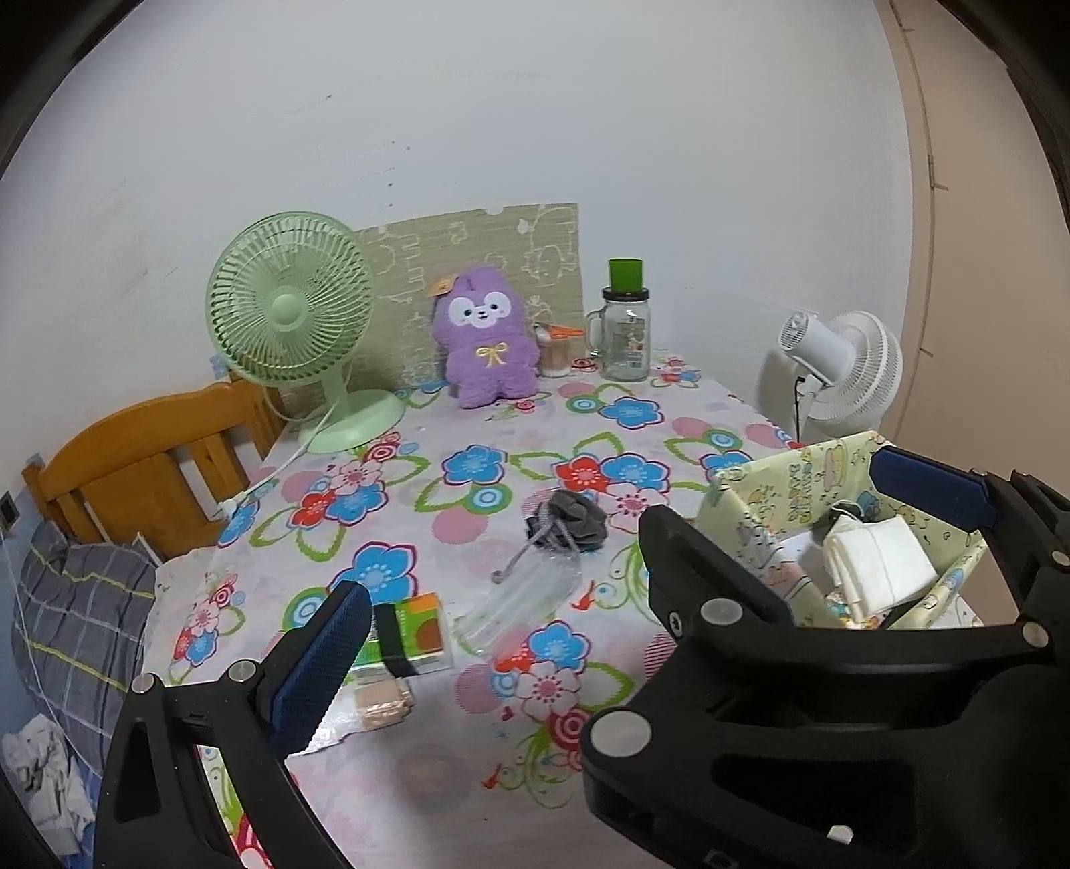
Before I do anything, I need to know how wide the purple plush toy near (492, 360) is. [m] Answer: 0.121 m
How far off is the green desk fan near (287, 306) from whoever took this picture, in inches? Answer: 14.4 in
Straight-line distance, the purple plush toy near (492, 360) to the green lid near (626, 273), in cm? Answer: 23.4 cm
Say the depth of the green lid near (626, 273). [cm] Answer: 54.2 cm
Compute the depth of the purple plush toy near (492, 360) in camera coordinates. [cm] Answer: 56.4 cm
